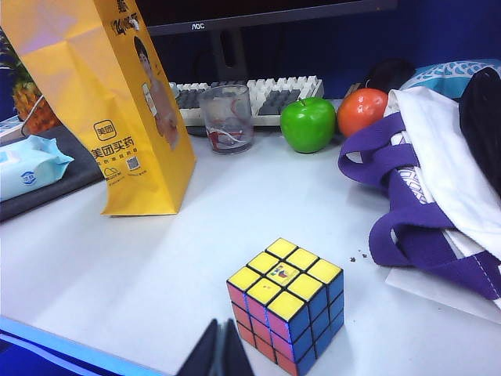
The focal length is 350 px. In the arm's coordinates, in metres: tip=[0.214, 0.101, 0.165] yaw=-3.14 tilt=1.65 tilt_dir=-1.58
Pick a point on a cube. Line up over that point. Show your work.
Cube: pixel (286, 304)
Spot straight below the gripper: below the picture
Offset right in the picture ~ 0.014 m
Offset up in the picture ~ 0.096 m
Picture right, in the arm's axes = (cos(yaw), sin(yaw)) = (cos(-3.14), sin(-3.14)) = (-1.000, -0.002)
Picture up, in the arm's axes = (-sin(yaw), cos(yaw)) = (0.002, -1.000)
Move = offset right * picture right + offset up * picture up = 0.014 * (-1.000, -0.002) + 0.096 * (0.002, -1.000) = (-0.014, -0.096) m
Target = tip + move = (0.214, 0.101) + (-0.014, -0.096) = (0.200, 0.005) m
Length of the move = sqrt((-0.014)**2 + (-0.096)**2) = 0.097 m
Lined up before the move (within 0.02 m)? 0.097 >= 0.02, so no
